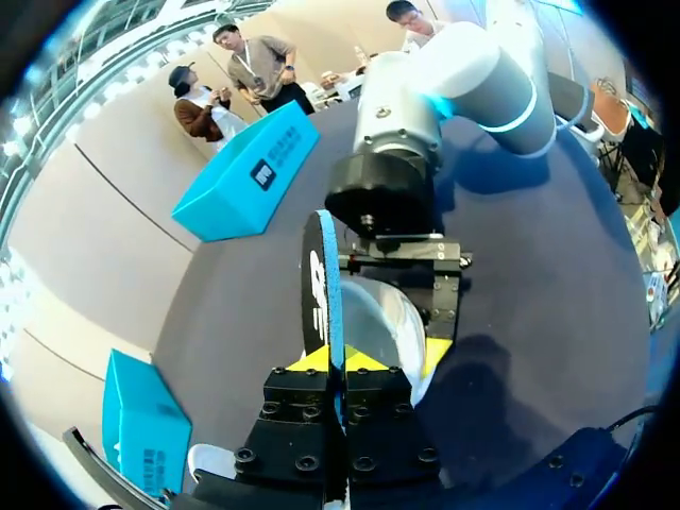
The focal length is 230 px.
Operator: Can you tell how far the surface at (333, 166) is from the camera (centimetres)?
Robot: The distance from the camera to the surface at (333, 166) comes out to 14.8 cm.
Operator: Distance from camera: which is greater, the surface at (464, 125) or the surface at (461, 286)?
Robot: Of the surface at (464, 125) and the surface at (461, 286), the one sitting further away is the surface at (464, 125).
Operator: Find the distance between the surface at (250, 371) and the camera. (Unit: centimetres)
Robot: The surface at (250, 371) appears at a camera distance of 27.2 cm.
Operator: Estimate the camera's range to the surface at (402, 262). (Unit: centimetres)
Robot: The surface at (402, 262) sits 17.7 cm from the camera.
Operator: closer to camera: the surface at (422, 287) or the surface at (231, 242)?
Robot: Of the surface at (422, 287) and the surface at (231, 242), the shallower in depth is the surface at (422, 287).
